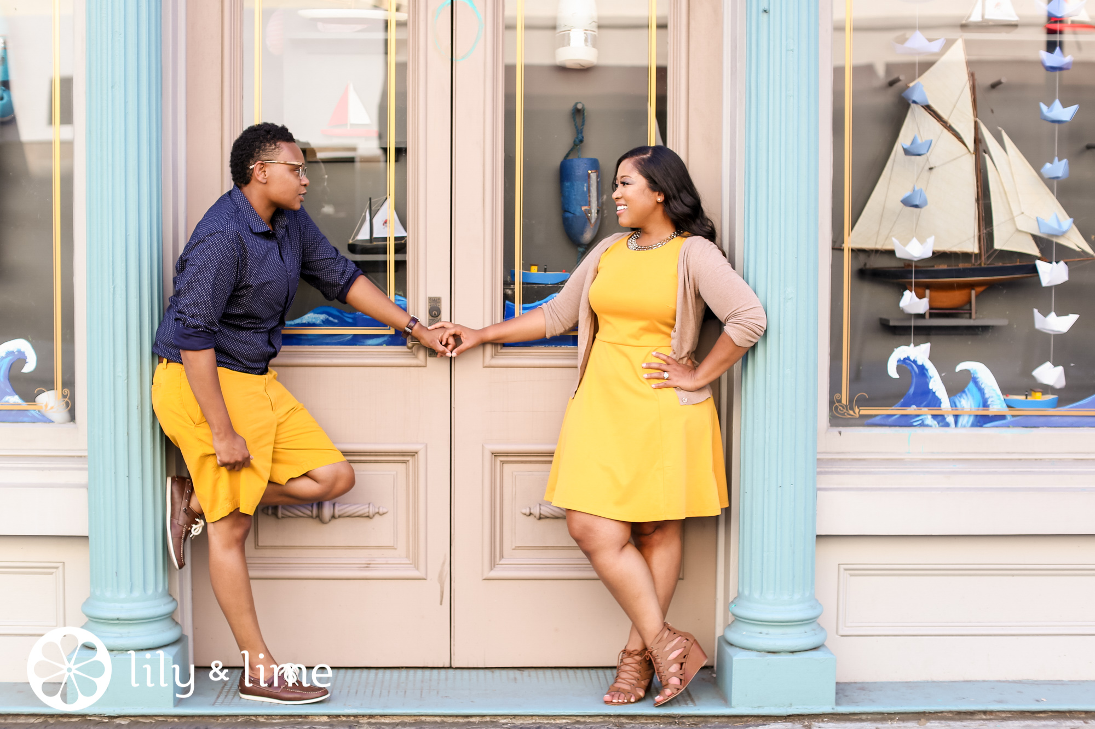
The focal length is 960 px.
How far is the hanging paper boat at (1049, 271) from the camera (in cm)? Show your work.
Edges: (1037, 272), (1068, 272)
Physical span ≈ 11.8 cm
Apparent span = 1068 - 1037 = 31 px
Distance from the camera = focal length × physical span / apparent span = 960 × 11.8 / 31 = 365.4 cm
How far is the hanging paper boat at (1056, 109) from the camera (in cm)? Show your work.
Edges: (1039, 103), (1074, 115)
Physical span ≈ 13.8 cm
Apparent span = √((1074 - 1039)² + (115 - 103)²) = 37 px
Distance from the camera = focal length × physical span / apparent span = 960 × 13.8 / 37 = 358.1 cm
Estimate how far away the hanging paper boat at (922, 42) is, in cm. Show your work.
Edges: (895, 43), (944, 43)
Physical span ≈ 18.0 cm
Apparent span = 944 - 895 = 49 px
Distance from the camera = focal length × physical span / apparent span = 960 × 18.0 / 49 = 352.7 cm
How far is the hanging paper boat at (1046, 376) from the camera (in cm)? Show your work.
Edges: (1032, 374), (1065, 374)
Physical span ≈ 12.4 cm
Apparent span = 1065 - 1032 = 33 px
Distance from the camera = focal length × physical span / apparent span = 960 × 12.4 / 33 = 360.7 cm
